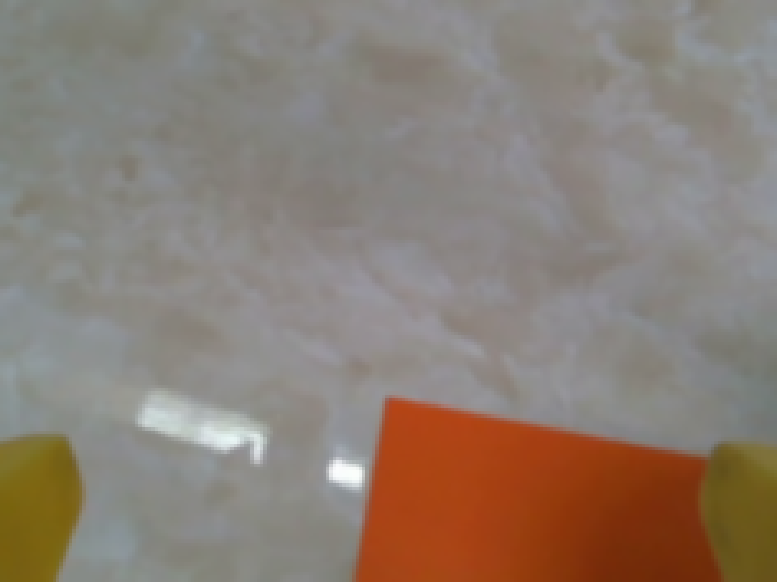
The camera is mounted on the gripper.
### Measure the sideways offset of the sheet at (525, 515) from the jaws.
0.060 meters to the right

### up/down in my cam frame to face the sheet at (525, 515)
Down

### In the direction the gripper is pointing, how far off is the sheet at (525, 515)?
0.128 meters

